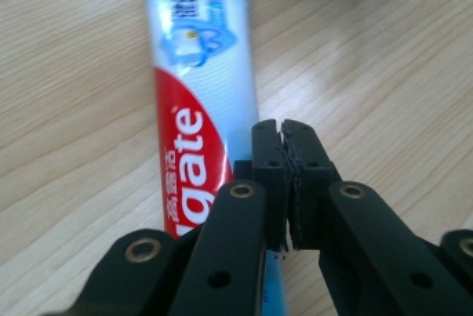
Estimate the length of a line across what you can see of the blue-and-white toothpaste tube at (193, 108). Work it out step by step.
Actual span ≈ 4.1 cm
Endpoints: (158, 111), (255, 103)
Span in the image = √((255 - 158)² + (111 - 103)²) = 97 px
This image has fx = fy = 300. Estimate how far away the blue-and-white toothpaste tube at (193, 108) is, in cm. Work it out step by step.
Depth = focal length · actual span / span in the image = 300 · 4.1 / 97 = 12.7 cm
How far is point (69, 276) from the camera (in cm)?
11.5
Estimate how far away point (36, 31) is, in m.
0.148
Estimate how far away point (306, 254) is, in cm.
12.7
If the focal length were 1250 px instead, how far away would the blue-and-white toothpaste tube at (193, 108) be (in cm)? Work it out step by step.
Depth = focal length · actual span / span in the image = 1250 · 4.1 / 97 = 52.8 cm
